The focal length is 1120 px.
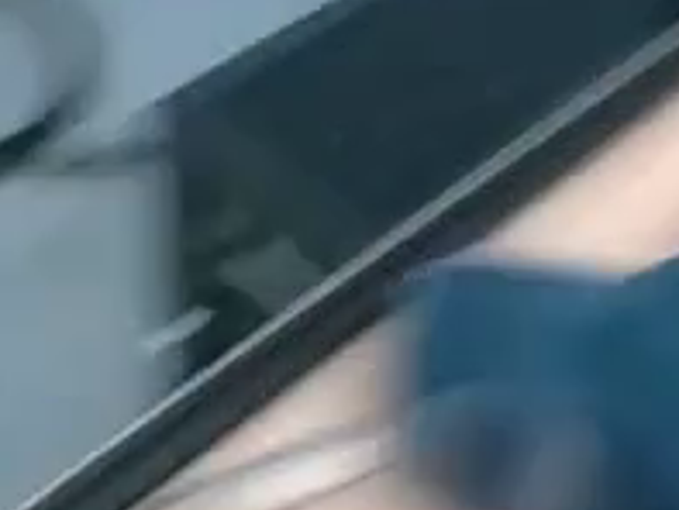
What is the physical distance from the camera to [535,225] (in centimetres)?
57.9

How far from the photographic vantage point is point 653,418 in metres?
0.44

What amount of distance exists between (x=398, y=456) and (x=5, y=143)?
1328 mm

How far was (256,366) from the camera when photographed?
0.49 m

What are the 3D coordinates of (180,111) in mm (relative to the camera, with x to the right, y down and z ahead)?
(-123, -115, 972)

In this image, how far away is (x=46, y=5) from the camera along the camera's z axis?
1875 mm

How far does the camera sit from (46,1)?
1880 mm

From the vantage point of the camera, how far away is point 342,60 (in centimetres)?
103.0

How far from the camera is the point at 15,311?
153.5cm

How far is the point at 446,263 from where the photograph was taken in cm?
51.4

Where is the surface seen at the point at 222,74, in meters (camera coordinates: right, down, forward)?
(-0.093, -0.152, 1.004)

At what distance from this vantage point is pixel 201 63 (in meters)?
1.84

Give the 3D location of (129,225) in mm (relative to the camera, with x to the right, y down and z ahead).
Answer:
(-280, -36, 1636)

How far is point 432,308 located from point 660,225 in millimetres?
170
